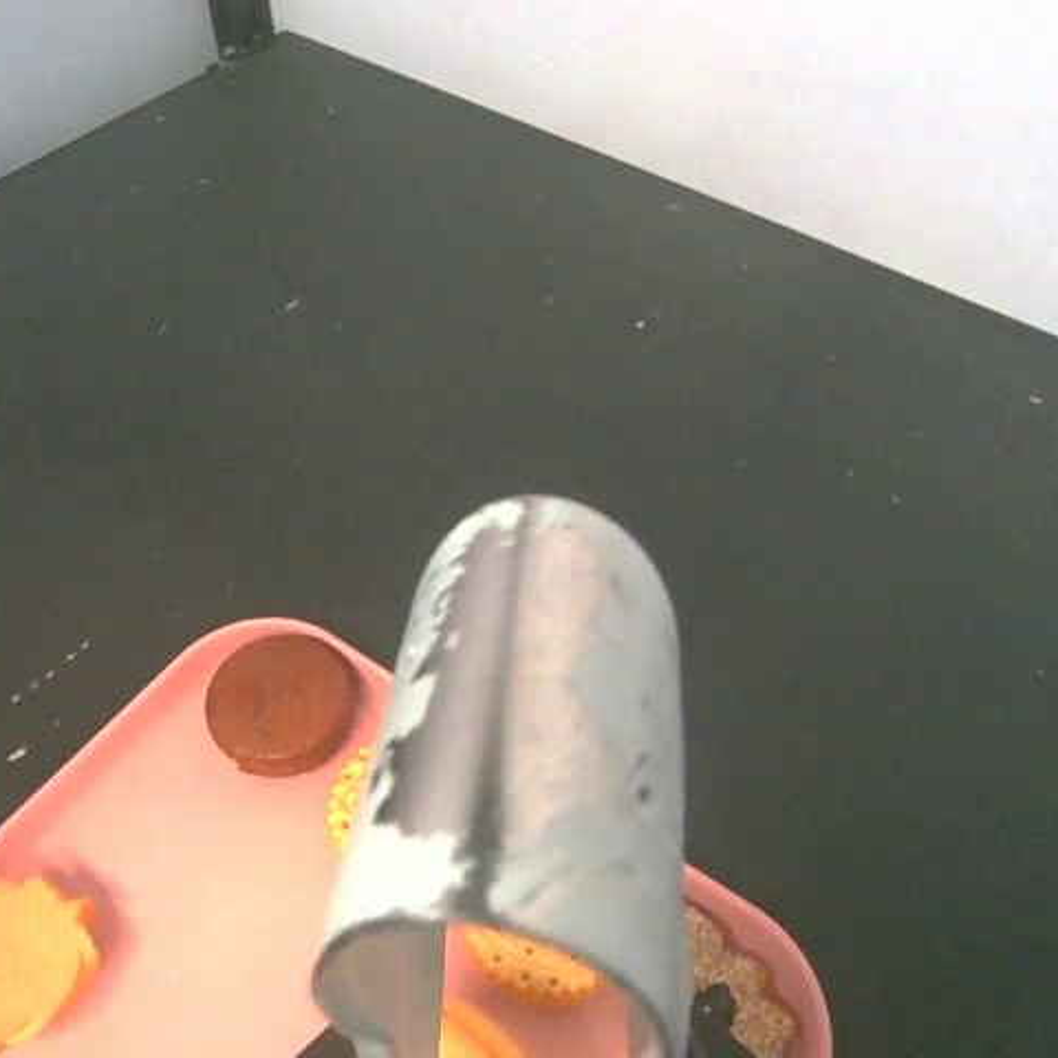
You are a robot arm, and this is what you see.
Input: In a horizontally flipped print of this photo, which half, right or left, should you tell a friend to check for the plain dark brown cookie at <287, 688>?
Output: right
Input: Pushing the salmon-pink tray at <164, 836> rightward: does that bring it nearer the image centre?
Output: yes
